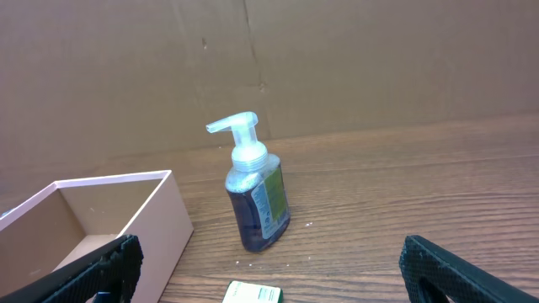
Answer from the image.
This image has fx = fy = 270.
* **the bottle side relative to gripper (left/right):** left
